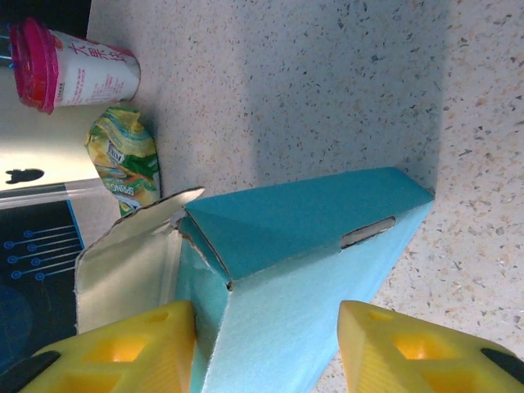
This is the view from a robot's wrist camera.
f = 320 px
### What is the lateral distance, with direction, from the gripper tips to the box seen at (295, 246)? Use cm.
Something like 0.7 centimeters to the right.

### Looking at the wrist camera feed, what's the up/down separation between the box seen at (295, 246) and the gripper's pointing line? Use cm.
Target offset 2.3 centimeters up.

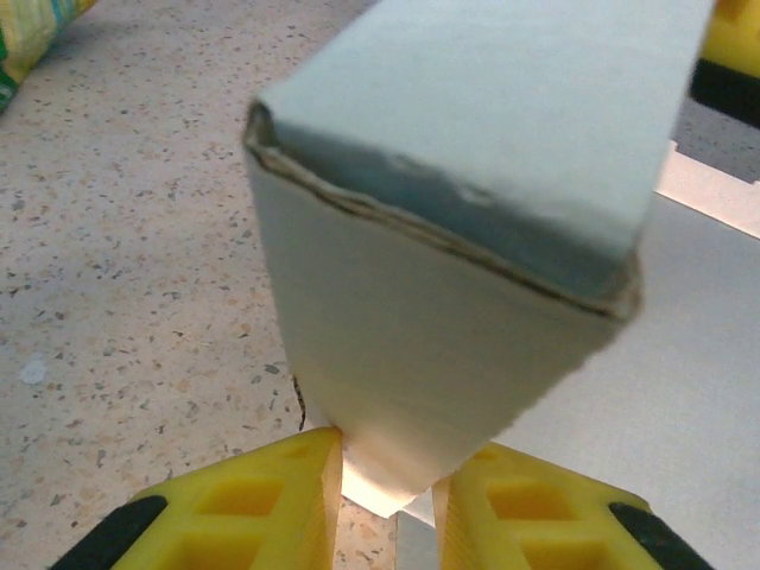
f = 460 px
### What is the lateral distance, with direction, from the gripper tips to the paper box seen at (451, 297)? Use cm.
Something like 0.6 centimeters to the right.

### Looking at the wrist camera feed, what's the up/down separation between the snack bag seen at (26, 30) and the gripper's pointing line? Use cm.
Target offset 8.0 centimeters up.

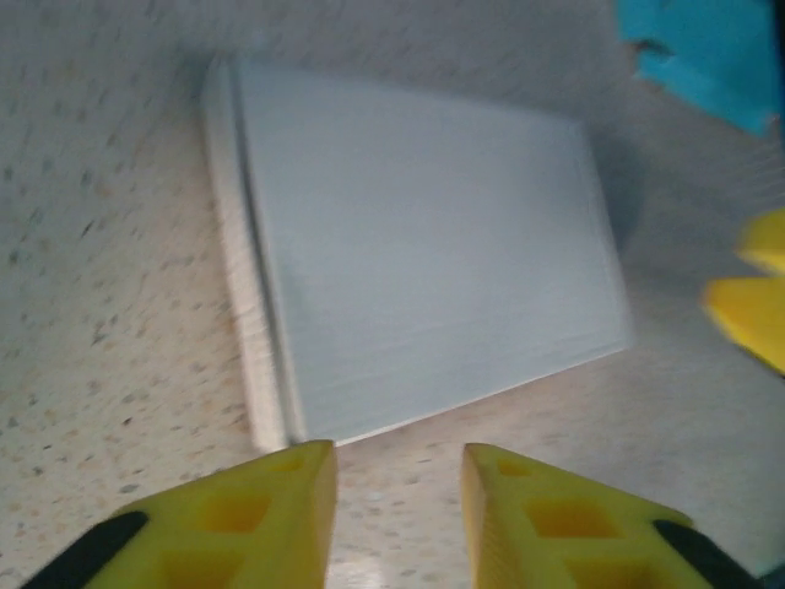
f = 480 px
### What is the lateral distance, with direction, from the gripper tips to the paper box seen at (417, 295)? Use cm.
Something like 0.6 centimeters to the right.

